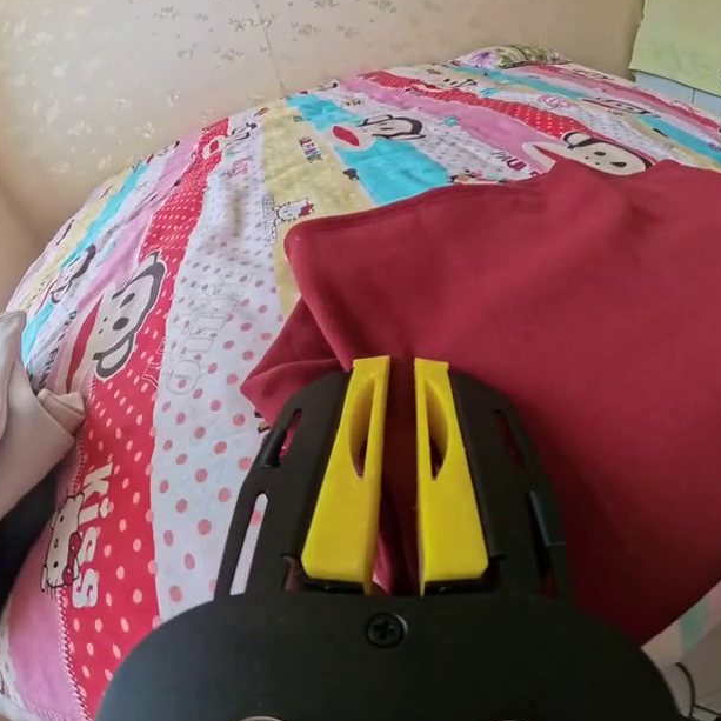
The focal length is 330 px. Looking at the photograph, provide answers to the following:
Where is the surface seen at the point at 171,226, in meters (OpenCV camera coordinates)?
(-0.336, -0.234, 0.514)

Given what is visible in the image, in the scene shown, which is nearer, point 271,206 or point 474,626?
point 474,626

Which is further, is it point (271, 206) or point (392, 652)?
point (271, 206)

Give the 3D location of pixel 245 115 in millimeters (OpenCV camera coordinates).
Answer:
(-495, -990, 1117)

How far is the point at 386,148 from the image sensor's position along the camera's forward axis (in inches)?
19.86

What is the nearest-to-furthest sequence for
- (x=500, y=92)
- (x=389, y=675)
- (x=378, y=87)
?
1. (x=389, y=675)
2. (x=500, y=92)
3. (x=378, y=87)

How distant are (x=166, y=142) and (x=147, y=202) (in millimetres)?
862

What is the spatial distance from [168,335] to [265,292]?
109 millimetres

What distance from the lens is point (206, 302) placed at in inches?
12.51

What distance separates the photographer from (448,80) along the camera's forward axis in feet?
2.98

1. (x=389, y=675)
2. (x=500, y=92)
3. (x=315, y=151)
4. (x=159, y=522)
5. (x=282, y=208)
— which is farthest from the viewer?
(x=500, y=92)

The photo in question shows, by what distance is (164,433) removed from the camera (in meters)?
0.23

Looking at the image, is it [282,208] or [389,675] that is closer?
[389,675]

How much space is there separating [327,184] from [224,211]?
0.523 ft

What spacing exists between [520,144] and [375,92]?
78.9 centimetres

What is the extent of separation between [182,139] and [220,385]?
61.47 inches

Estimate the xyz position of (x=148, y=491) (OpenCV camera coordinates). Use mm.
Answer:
(-153, 89, 201)

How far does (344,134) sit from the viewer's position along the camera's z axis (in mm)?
589

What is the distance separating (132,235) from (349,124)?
0.52 metres

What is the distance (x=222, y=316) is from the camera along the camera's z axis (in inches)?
11.61

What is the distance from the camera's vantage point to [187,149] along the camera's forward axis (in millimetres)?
1016

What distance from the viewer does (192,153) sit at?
947 mm

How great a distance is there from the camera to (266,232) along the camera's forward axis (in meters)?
0.39
